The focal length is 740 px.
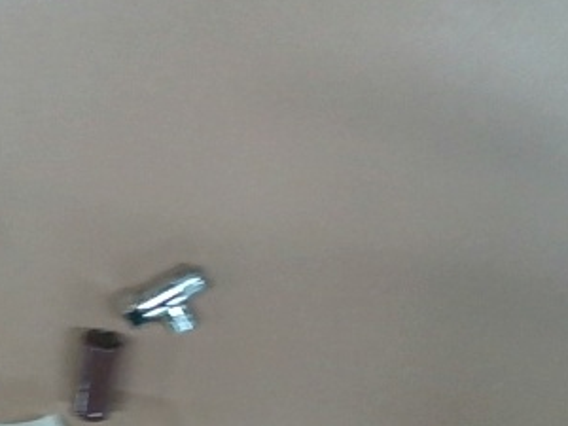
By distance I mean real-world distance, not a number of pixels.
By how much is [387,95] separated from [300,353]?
19.7 cm

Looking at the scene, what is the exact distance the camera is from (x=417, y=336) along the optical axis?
552mm

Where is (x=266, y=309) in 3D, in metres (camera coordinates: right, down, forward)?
(-0.014, 0.070, 0.532)

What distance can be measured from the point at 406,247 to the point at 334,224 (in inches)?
2.17

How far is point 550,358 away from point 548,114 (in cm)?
18.8

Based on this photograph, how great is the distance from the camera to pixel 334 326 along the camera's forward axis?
54.2cm

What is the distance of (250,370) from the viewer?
0.55 metres

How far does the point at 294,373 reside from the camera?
55.1 centimetres

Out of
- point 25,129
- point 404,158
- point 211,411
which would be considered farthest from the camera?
point 211,411

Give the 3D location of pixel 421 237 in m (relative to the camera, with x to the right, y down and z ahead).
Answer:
(0.096, 0.018, 0.530)

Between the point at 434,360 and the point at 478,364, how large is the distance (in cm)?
3.4

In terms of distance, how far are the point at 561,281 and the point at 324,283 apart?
0.17 metres

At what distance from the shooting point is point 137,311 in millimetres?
504

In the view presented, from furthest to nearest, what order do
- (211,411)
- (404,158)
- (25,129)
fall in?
(211,411) → (404,158) → (25,129)

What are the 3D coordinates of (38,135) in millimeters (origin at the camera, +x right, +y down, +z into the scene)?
(-163, -52, 477)

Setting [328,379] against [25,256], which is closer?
[25,256]

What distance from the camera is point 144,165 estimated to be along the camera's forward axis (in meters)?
0.49

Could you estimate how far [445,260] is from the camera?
0.54 meters

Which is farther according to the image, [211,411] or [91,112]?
[211,411]

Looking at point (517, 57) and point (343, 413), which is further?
point (343, 413)

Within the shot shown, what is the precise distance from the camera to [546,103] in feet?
1.68

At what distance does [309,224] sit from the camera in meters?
0.52

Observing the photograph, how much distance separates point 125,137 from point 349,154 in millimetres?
151
